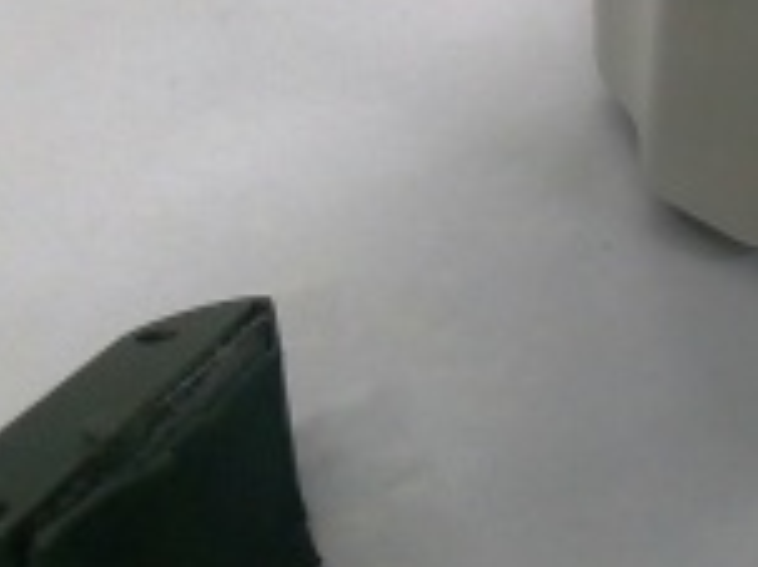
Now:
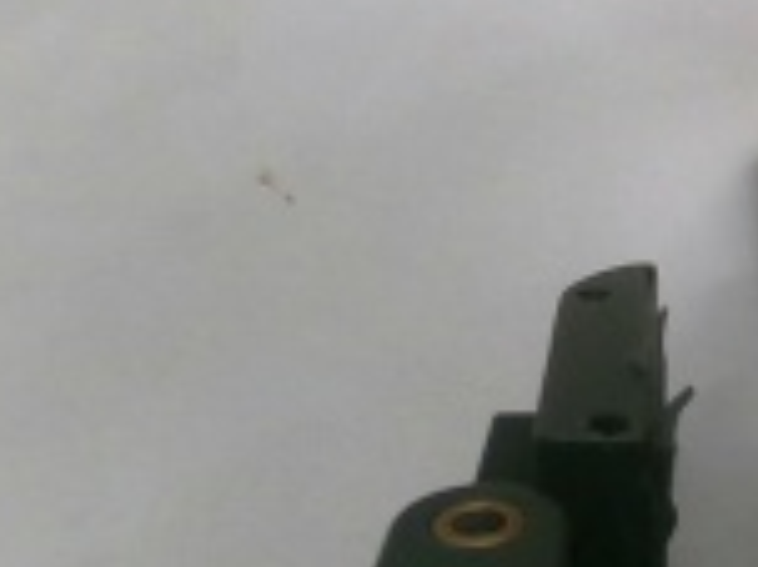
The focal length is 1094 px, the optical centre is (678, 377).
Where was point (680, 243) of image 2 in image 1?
out of view
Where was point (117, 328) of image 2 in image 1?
out of view
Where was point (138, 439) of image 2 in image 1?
out of view
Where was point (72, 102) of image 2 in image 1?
out of view
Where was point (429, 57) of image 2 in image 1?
out of view
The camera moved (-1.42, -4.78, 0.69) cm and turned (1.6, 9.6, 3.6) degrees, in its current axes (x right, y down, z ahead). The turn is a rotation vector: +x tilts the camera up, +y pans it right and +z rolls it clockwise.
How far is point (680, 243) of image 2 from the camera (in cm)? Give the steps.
Match in image 1: out of view, so can't triangulate
Depth ≈ 13.6 cm
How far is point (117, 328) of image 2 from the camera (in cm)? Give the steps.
Match in image 1: out of view, so can't triangulate
Depth ≈ 11.9 cm
